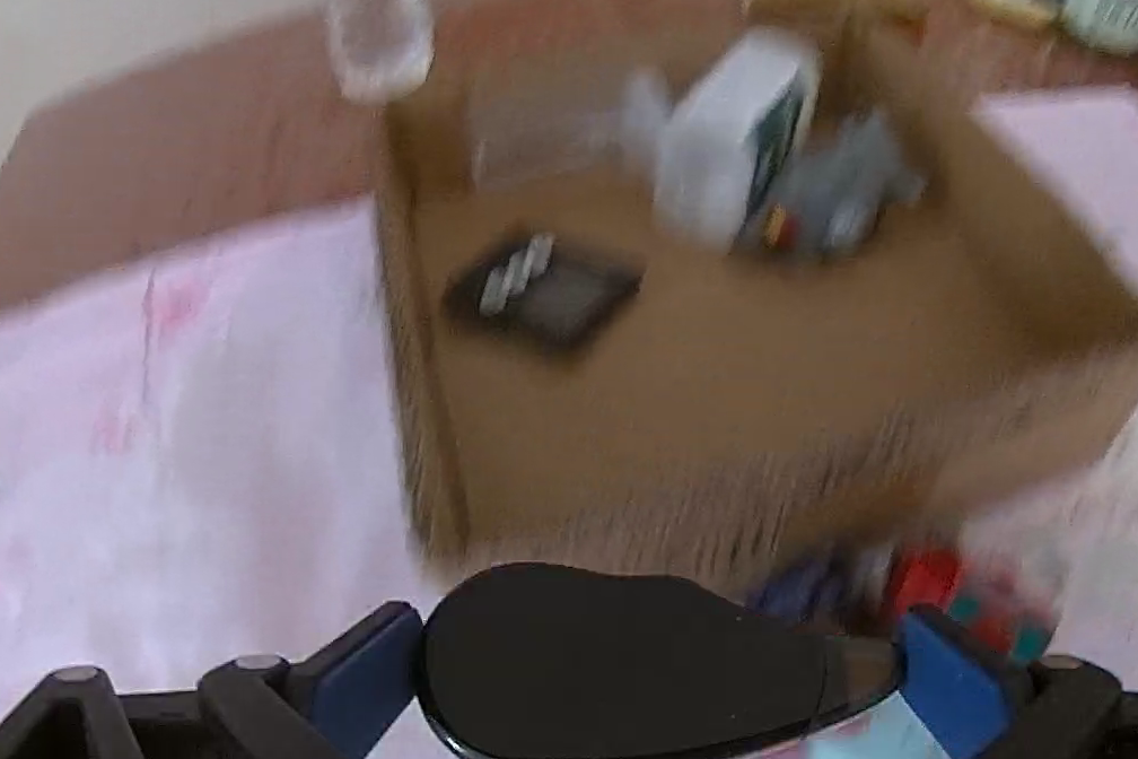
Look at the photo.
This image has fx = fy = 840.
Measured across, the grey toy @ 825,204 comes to 4.5 centimetres.
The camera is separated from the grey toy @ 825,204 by 32.1 centimetres.
